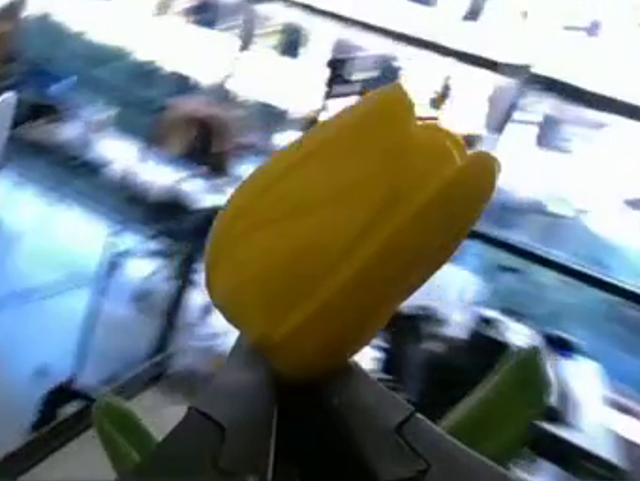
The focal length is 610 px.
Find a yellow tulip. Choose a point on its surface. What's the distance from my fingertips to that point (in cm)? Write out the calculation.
Where the fingertips would meet: at (289, 360), depth ≈ 11.0 cm
Yellow tulip: at (346, 220), depth ≈ 8.2 cm
Ahead = object depth − fingertip depth = 8.2 − 11.0 = -2.8 cm
Right of the fingertips ≈ 0.5 cm
Down from the fingertips ≈ -2.4 cm
Total distance = √(ahead² + right² + down²) = √((-2.8)² + 0.5² + (-2.4)²) = 3.7 cm
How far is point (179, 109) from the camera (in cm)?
365.0
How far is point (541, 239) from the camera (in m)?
3.338
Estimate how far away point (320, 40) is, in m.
3.426
